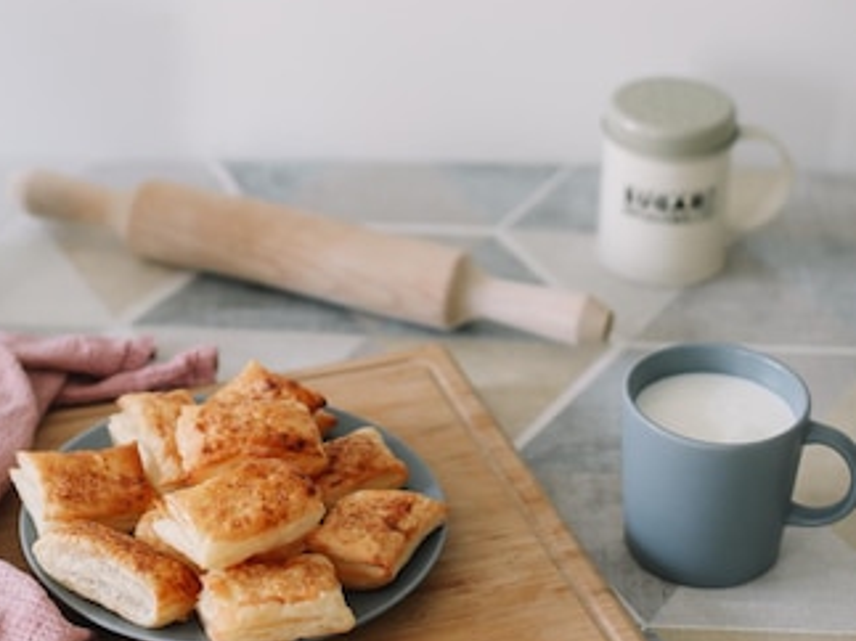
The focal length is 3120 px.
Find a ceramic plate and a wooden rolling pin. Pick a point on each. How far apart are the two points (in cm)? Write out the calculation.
Ceramic plate: pixel (189, 629), depth: about 148.1 cm
Wooden rolling pin: pixel (311, 255), depth: about 182.4 cm
Offset across the image: about 17.3 cm
Depth offset = 182.4 - 148.1 = 34.3 cm
Total distance = sqrt(offset across the image^2 + depth offset^2) = sqrt(17.3^2 + 34.3^2) = 38.4 cm
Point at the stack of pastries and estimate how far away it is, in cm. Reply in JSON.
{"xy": [229, 515], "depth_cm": 148.6}
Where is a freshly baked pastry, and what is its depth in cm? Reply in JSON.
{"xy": [234, 515], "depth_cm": 148.5}
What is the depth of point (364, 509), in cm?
152.9
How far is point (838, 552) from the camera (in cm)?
160.9
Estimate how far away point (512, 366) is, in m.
1.774
